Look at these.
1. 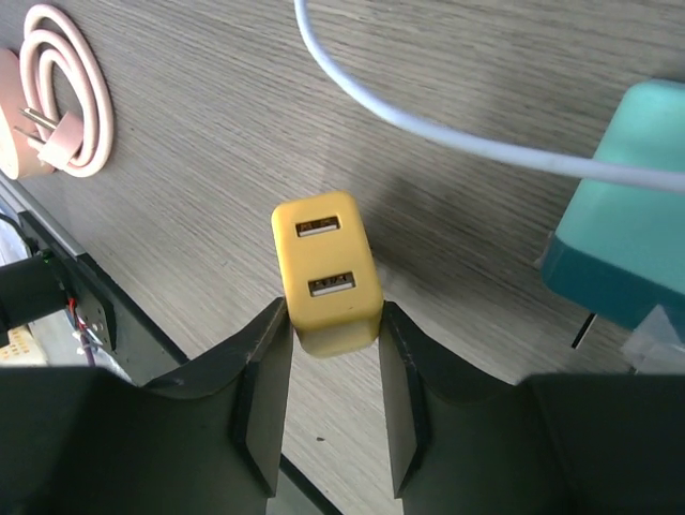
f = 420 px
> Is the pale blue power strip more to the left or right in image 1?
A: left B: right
B
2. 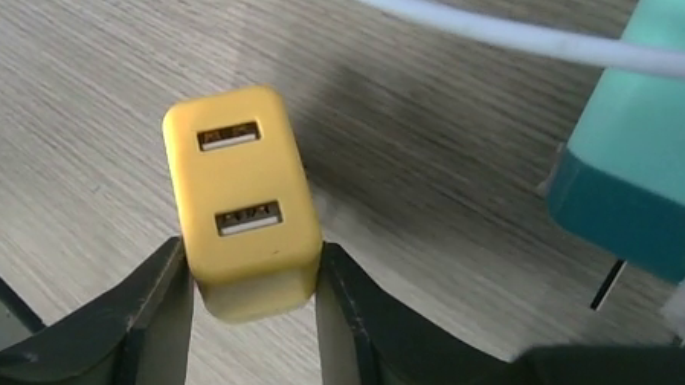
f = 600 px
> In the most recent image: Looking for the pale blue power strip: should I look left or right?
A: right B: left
A
